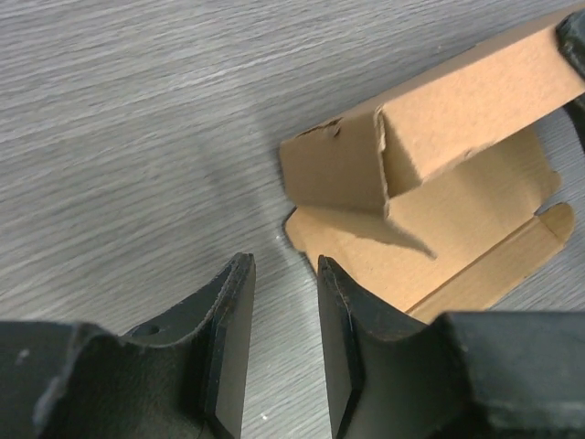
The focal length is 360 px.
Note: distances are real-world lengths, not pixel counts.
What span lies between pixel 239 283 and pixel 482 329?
0.083 m

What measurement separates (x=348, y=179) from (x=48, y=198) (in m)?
0.119

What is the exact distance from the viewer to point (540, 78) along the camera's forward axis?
0.108m

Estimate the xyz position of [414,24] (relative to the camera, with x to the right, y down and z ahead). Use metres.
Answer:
(0.066, -0.108, 0.194)

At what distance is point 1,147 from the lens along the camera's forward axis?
13.7 cm

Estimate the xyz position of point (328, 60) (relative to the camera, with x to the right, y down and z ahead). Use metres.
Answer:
(0.018, -0.080, 0.179)

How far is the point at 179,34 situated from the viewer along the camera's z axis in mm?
157

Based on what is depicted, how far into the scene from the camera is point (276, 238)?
171mm

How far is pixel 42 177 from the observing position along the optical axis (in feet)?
0.464

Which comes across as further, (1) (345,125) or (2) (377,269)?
(2) (377,269)

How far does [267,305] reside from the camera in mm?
169

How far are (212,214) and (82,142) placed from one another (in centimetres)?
6.0

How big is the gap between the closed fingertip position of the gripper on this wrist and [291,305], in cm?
3.2

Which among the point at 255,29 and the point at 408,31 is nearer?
the point at 255,29

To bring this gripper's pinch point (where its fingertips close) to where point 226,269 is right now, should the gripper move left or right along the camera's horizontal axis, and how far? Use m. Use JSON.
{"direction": "left", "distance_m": 0.020}

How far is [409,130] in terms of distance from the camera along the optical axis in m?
0.098

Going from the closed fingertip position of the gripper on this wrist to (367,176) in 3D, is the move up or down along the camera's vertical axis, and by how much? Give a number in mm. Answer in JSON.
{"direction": "up", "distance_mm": 32}

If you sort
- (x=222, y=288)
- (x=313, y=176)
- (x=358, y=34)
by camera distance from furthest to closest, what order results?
(x=358, y=34) → (x=313, y=176) → (x=222, y=288)

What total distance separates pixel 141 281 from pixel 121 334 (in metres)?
0.023

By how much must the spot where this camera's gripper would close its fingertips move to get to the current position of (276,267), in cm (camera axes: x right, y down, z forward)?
(-0.5, 0.4, 2.1)

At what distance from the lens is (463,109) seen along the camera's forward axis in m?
0.102

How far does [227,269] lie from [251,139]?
0.229 ft

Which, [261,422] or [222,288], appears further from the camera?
[261,422]

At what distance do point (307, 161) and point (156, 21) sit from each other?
9.2cm

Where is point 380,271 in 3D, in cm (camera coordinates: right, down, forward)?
(4.6, 2.6, 18.7)

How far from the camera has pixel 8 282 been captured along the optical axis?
0.138 metres

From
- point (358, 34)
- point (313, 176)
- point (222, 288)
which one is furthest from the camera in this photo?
point (358, 34)
